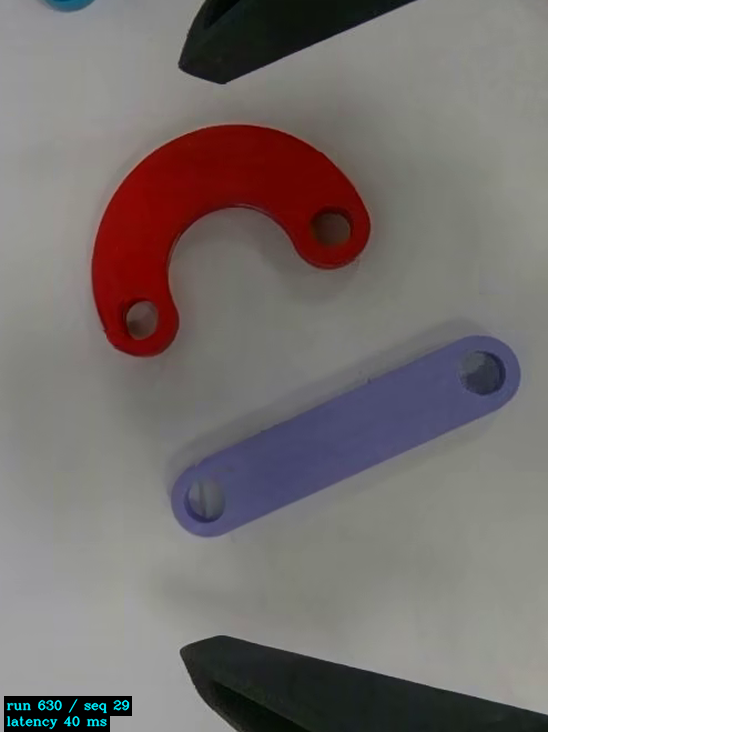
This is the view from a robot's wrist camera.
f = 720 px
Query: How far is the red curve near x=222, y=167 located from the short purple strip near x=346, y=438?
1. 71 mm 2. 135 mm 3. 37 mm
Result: 1
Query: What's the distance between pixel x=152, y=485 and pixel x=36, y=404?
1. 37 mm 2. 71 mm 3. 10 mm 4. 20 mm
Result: 1
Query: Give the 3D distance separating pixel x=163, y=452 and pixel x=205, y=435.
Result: 12 mm
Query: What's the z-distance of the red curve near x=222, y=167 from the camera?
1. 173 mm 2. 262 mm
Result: 1
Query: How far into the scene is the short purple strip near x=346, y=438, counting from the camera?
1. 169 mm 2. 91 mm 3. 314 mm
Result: 1
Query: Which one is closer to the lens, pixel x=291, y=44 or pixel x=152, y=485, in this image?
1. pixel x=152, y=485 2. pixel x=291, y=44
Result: 2
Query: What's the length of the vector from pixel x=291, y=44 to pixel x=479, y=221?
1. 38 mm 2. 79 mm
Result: 2
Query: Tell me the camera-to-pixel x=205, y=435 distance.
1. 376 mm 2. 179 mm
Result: 2
